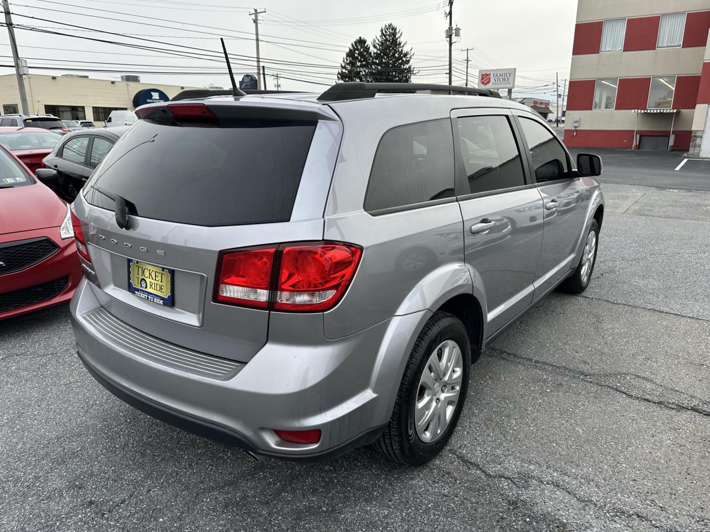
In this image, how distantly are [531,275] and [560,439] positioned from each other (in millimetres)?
1099

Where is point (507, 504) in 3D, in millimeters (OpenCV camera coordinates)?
(659, 1029, 2193)

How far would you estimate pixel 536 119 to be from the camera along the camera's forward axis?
371 cm

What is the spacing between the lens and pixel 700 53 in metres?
25.6

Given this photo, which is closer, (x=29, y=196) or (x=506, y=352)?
(x=506, y=352)

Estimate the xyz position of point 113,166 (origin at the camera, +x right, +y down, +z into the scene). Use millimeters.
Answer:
(-1167, -483, 2457)

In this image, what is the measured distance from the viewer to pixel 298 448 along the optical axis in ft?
6.12

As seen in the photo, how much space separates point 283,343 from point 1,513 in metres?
1.52

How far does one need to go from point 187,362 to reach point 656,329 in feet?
12.1

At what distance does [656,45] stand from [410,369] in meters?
31.4

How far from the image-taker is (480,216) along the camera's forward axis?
2.58 metres

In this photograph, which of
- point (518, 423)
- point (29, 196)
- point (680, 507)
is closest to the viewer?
point (680, 507)

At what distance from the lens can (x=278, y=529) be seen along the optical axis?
6.79ft

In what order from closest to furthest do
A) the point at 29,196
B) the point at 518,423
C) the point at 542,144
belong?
1. the point at 518,423
2. the point at 542,144
3. the point at 29,196

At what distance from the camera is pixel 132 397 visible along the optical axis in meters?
2.12

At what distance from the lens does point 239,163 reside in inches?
77.0

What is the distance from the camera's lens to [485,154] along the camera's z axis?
2850 mm

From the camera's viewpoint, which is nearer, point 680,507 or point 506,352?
point 680,507

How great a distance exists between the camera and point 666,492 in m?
2.26

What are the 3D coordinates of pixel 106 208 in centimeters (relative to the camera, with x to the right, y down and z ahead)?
(-112, -26, 229)

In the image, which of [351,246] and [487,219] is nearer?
[351,246]

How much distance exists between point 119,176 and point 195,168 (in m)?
0.53

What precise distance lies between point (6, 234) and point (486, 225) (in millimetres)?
3437
